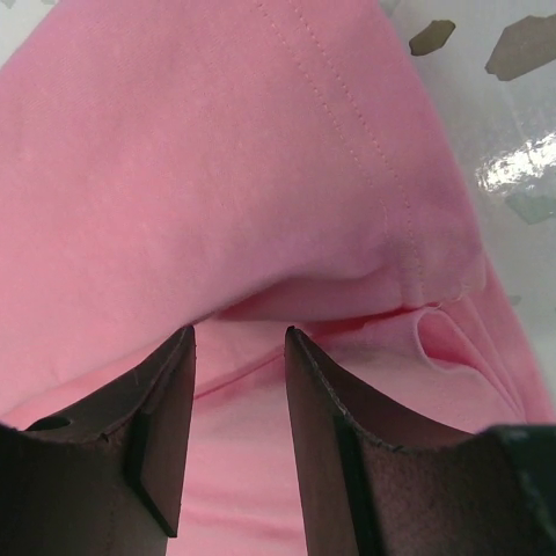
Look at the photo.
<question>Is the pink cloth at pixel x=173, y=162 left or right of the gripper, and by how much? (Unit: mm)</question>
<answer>Left by 20 mm.</answer>
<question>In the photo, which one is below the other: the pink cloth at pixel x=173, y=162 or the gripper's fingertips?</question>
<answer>The gripper's fingertips.</answer>
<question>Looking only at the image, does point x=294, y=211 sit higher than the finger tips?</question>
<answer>Yes.</answer>
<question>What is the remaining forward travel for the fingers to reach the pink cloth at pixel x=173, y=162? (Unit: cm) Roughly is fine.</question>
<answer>4 cm.</answer>
